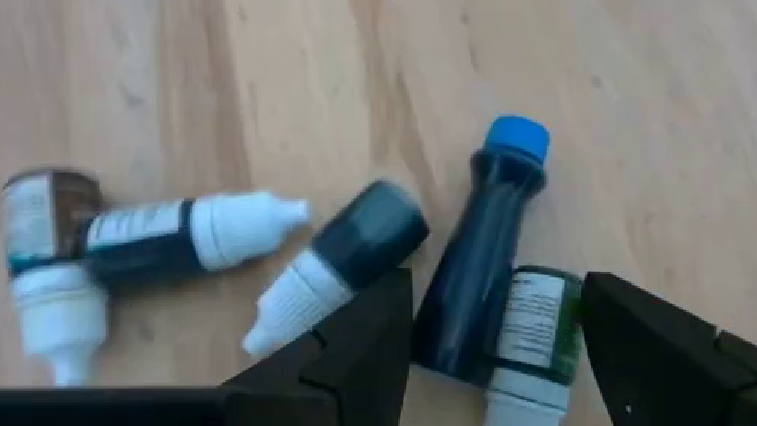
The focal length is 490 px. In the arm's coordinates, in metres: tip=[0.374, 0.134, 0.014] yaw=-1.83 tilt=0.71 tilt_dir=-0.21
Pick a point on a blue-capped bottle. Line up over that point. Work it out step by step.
Blue-capped bottle: pixel (482, 256)
Spot straight below the gripper: (494, 286)
Offset right in the picture ≈ -0.003 m
Offset up in the picture ≈ 0.006 m
Picture right, in the arm's axes = (cos(yaw), sin(yaw)) = (cos(-1.83), sin(-1.83)) = (-0.256, -0.967)
Picture up, in the arm's axes = (-sin(yaw), cos(yaw)) = (0.967, -0.256)
Move = offset right * picture right + offset up * picture up = -0.003 * (-0.256, -0.967) + 0.006 * (0.967, -0.256) = (0.007, 0.001) m
Goal = tip + move = (0.374, 0.134) + (0.007, 0.001) = (0.381, 0.135) m
Length of the move = sqrt(0.007^2 + 0.001^2) = 0.007 m
Lined up to begin with (within 0.02 m)? 0.007 < 0.02, so yes
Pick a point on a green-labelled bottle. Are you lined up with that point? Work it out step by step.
Green-labelled bottle: pixel (534, 346)
Spot straight below the gripper: (494, 286)
Offset right in the picture ≈ 0.007 m
Offset up in the picture ≈ -0.013 m
Picture right, in the arm's axes = (cos(yaw), sin(yaw)) = (cos(-1.83), sin(-1.83)) = (-0.256, -0.967)
Picture up, in the arm's axes = (-sin(yaw), cos(yaw)) = (0.967, -0.256)
Move = offset right * picture right + offset up * picture up = 0.007 * (-0.256, -0.967) + (-0.013) * (0.967, -0.256) = (-0.014, -0.003) m
Goal = tip + move = (0.374, 0.134) + (-0.014, -0.003) = (0.360, 0.131) m
Length of the move = sqrt((-0.014)^2 + (-0.003)^2) = 0.014 m
Lined up (within 0.02 m)? 0.014 < 0.02, so yes
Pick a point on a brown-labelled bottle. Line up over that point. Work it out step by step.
Brown-labelled bottle: pixel (35, 224)
Spot straight below the gripper: (494, 286)
Offset right in the picture ≈ -0.103 m
Offset up in the picture ≈ 0.012 m
Picture right, in the arm's axes = (cos(yaw), sin(yaw)) = (cos(-1.83), sin(-1.83)) = (-0.256, -0.967)
Picture up, in the arm's axes = (-sin(yaw), cos(yaw)) = (0.967, -0.256)
Move = offset right * picture right + offset up * picture up = -0.103 * (-0.256, -0.967) + 0.012 * (0.967, -0.256) = (0.038, 0.097) m
Goal = tip + move = (0.374, 0.134) + (0.038, 0.097) = (0.412, 0.231) m
Length of the move = sqrt(0.038^2 + 0.097^2) = 0.104 m
Lined up to begin with (within 0.02 m)? 0.104 >= 0.02, so no
